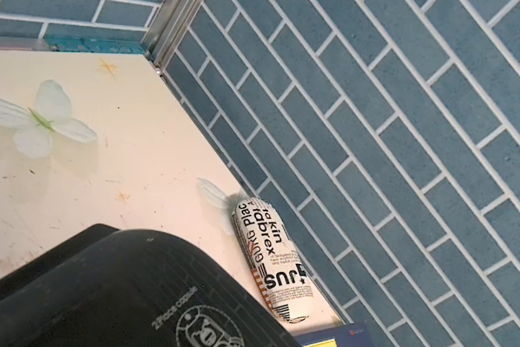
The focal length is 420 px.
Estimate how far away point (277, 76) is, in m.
0.57
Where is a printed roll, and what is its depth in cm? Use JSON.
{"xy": [277, 261], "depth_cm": 49.6}
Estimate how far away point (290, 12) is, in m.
0.54
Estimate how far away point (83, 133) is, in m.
0.44
